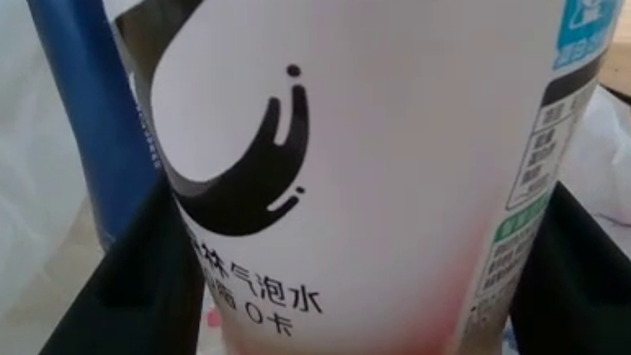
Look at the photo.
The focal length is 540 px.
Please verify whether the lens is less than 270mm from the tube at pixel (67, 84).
Yes

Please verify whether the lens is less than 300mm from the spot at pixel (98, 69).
Yes

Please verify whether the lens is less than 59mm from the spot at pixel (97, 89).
No

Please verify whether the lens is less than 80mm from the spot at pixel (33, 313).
No

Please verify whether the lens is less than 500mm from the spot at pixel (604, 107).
Yes

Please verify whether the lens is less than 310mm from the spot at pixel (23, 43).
Yes

